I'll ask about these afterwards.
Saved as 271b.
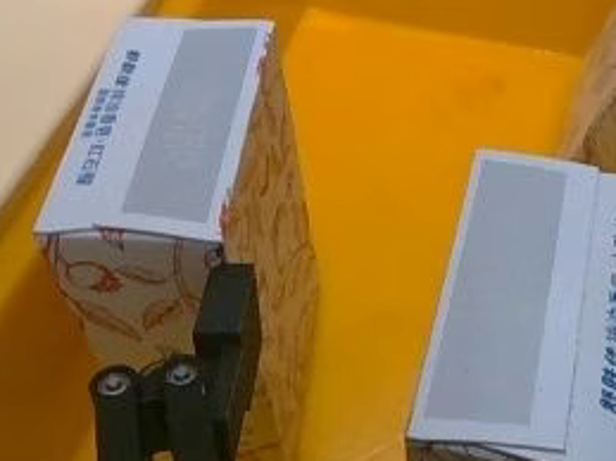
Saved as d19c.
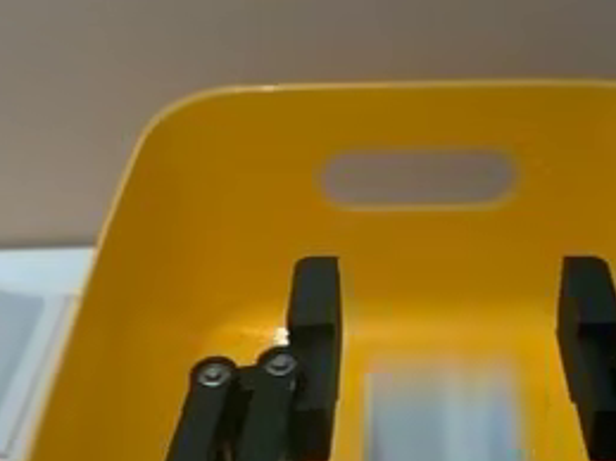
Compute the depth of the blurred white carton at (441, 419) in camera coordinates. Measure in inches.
The camera is 15.2 in from the blurred white carton at (441, 419).
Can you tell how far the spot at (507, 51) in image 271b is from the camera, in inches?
Estimated at 13.2 in.
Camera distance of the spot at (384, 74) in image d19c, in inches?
It's 15.9 in away.
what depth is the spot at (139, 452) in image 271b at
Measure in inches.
That's 5.9 in.
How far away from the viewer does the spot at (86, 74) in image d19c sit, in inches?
I'd estimate 16.2 in.
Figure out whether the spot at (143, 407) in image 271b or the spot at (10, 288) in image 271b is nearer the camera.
Looks like the spot at (143, 407) in image 271b.
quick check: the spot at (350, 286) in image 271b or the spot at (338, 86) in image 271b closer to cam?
The spot at (350, 286) in image 271b is closest.
